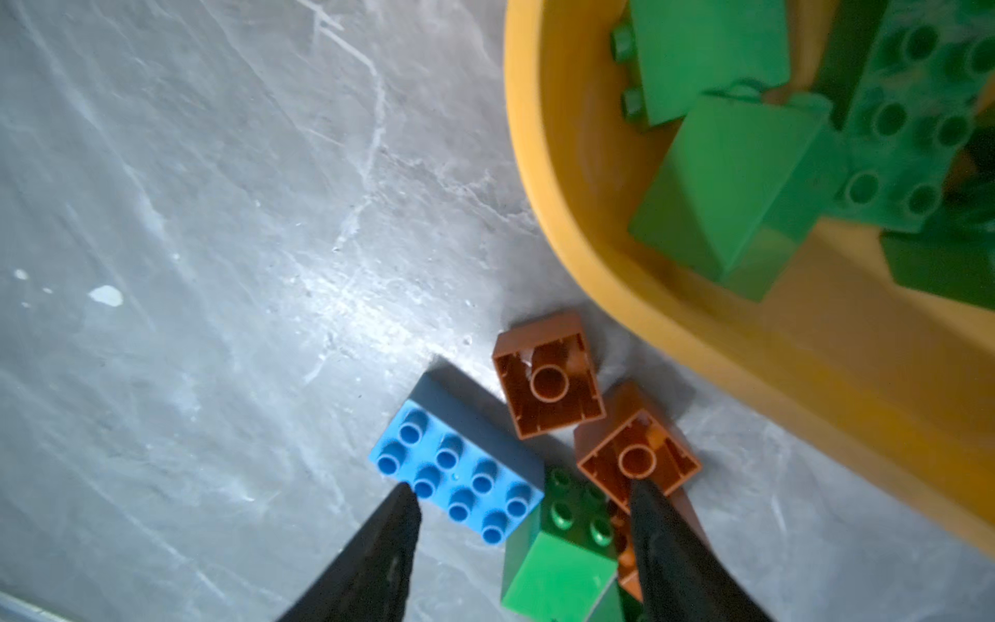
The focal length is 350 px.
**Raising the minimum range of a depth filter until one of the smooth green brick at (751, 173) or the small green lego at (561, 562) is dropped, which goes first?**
The smooth green brick.

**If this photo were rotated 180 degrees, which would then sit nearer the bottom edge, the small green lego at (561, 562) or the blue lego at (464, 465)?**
The blue lego.

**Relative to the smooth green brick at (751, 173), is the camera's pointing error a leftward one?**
Yes.

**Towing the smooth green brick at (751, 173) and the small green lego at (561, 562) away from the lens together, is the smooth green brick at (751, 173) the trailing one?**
Yes.

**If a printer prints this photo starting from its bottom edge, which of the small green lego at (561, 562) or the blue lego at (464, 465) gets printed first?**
The small green lego.

